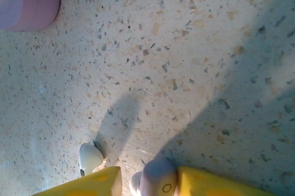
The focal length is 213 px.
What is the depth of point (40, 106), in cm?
17.2
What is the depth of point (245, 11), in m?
0.069
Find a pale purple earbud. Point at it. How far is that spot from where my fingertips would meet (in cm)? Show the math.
Where the fingertips would meet: pixel (149, 177), depth: about 9.3 cm
Pale purple earbud: pixel (157, 183), depth: about 8.6 cm
Ahead = object depth - fingertip depth = 8.6 - 9.3 = -0.7 cm
Right of the fingertips: about 0.3 cm
Down from the fingertips: about 0.0 cm
Distance = sqrt(ahead^2 + right^2 + down^2) = sqrt((-0.7)^2 + 0.3^2 + 0.0^2) = 0.8 cm
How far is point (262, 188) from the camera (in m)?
0.073
